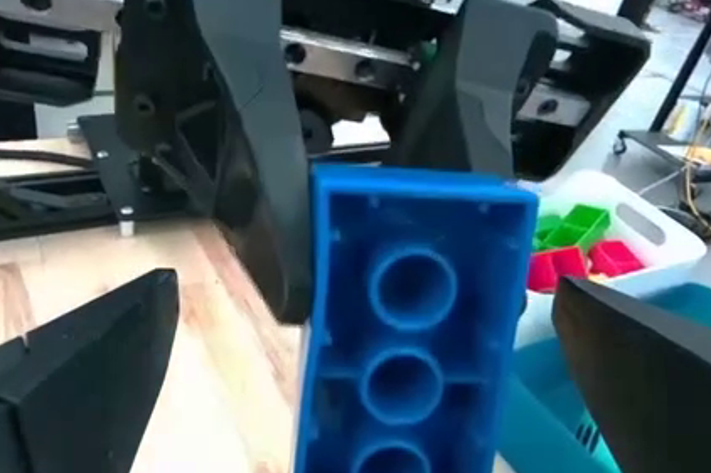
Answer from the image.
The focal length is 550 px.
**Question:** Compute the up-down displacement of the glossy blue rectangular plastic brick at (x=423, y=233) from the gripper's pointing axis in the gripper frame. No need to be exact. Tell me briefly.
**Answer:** That's 23 mm up, gripper frame.

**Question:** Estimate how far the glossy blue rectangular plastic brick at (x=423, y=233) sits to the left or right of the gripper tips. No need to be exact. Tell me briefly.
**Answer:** That's 5 mm to the right.

